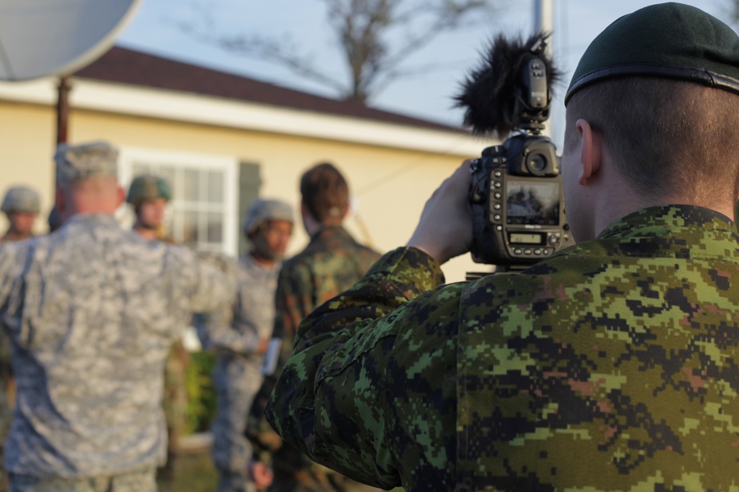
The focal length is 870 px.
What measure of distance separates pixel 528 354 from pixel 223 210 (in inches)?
358

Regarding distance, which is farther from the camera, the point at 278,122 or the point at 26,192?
the point at 278,122

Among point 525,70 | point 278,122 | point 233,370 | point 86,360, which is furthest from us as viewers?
point 278,122

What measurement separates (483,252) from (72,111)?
26.4 feet

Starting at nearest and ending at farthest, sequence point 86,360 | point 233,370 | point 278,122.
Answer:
1. point 86,360
2. point 233,370
3. point 278,122

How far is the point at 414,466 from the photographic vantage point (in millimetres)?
1355

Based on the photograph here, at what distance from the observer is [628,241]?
53.3 inches

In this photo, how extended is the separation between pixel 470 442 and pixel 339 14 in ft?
85.7

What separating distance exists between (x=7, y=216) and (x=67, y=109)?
3.97ft

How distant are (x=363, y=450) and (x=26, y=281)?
246cm

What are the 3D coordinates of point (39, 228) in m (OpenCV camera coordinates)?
(-3.39, -0.18, 8.93)

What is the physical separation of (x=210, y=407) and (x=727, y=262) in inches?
317

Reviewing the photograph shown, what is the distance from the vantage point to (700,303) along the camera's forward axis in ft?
4.23

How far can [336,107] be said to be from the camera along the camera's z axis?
42.2 feet

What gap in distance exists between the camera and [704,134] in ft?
4.30

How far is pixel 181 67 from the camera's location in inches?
486

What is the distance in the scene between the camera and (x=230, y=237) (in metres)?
10.2

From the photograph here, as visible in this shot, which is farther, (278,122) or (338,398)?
(278,122)

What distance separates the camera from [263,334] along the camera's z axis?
6.28m

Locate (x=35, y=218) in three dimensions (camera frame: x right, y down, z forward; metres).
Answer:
(-2.82, -0.23, 7.32)

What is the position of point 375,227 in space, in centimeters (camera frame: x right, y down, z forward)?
(9, -25, 1185)

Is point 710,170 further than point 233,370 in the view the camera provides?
No

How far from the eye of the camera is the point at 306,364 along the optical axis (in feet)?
5.17
